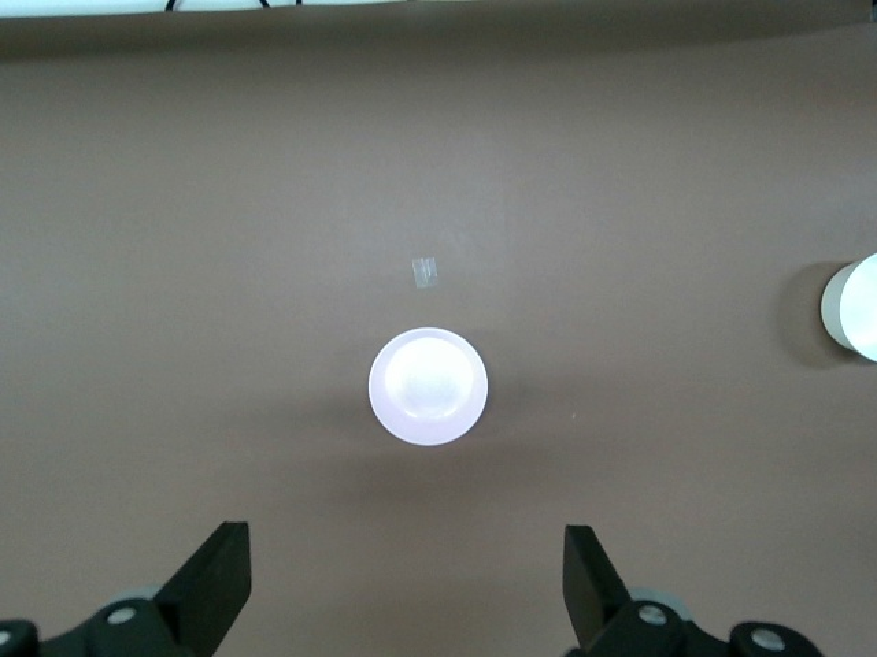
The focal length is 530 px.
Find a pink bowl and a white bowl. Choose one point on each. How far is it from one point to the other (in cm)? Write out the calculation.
Pink bowl: at (428, 386), depth ≈ 57.7 cm
White bowl: at (857, 308), depth ≈ 54.1 cm
Gap in the image plane ≈ 45.0 cm
Depth gap = 57.7 - 54.1 = 3.6 cm
Total distance = √(gap in the image plane² + depth gap²) = √(45.0² + 3.6²) = 45.1 cm
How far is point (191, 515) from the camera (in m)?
0.587
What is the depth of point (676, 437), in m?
0.588
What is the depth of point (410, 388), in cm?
57.7
